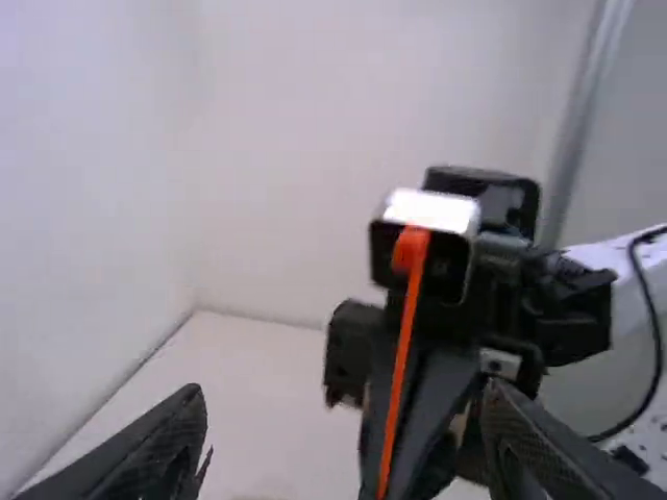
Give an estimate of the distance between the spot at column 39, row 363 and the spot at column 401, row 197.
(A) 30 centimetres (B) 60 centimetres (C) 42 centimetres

(B)

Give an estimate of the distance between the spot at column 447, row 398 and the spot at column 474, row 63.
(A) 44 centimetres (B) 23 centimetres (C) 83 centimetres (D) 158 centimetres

(C)

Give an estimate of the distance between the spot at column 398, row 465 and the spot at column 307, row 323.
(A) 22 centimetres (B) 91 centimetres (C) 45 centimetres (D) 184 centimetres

(B)

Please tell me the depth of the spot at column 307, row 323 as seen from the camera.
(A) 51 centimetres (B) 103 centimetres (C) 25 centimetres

(B)

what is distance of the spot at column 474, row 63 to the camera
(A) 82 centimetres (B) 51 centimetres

(A)

